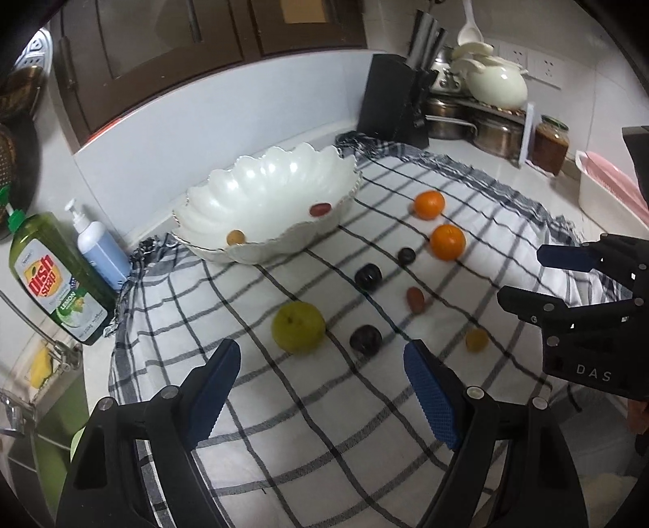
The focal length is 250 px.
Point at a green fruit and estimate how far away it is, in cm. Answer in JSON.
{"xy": [298, 327], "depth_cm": 20.4}
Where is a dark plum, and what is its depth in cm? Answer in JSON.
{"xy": [366, 339], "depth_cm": 20.7}
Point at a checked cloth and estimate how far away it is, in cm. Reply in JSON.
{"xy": [365, 427], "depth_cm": 17.4}
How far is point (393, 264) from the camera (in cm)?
28.2
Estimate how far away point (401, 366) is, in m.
0.203
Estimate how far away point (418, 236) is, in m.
0.306
